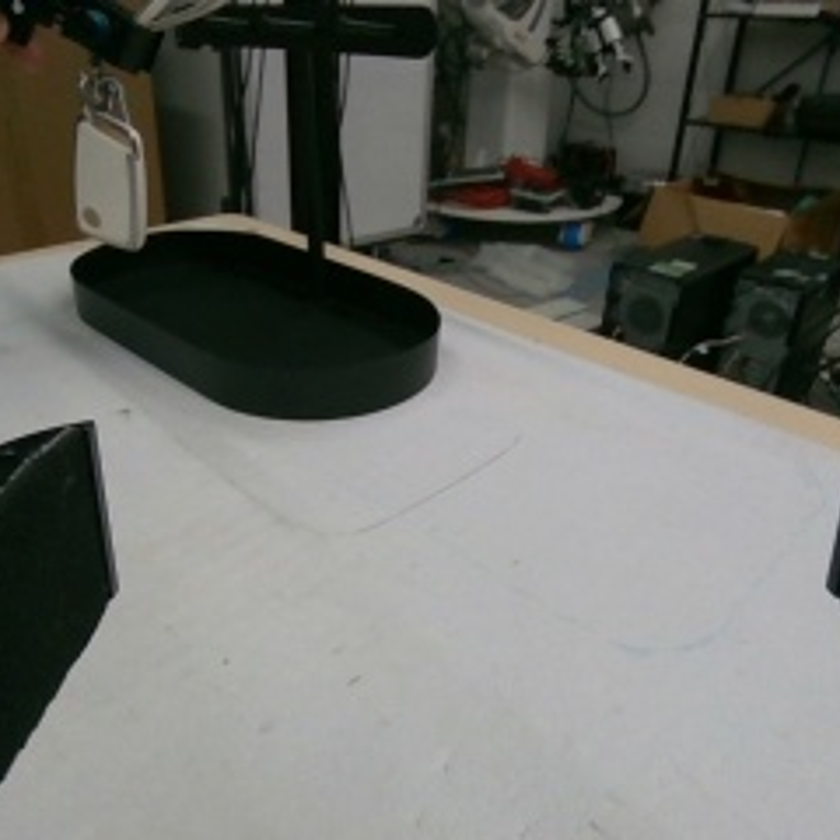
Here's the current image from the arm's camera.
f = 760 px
Input: Give me the longest visible dimension of the keychain. Report lengths in inches. Tell me briefly.
Output: Maybe 3.3 in.
Input: depth of the keychain
Report lengths in inches. Tell me briefly.
Output: Maybe 15.2 in.
